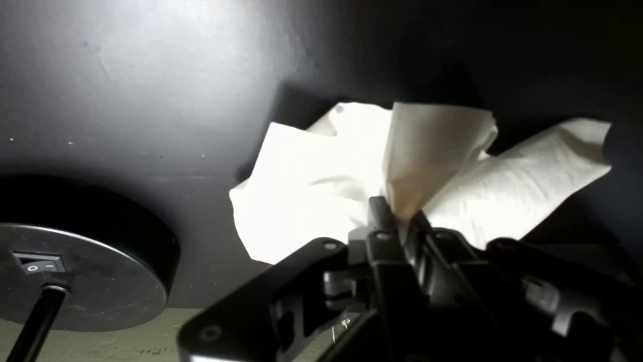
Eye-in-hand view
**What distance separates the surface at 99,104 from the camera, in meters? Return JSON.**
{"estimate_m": 0.158}

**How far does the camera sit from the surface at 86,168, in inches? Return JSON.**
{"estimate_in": 7.3}

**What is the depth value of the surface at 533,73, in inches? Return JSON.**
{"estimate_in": 6.2}

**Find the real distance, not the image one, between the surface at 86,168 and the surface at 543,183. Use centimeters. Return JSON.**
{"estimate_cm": 22.5}

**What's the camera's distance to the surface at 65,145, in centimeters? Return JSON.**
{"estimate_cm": 17.3}

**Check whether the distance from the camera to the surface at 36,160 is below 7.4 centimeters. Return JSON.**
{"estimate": false}

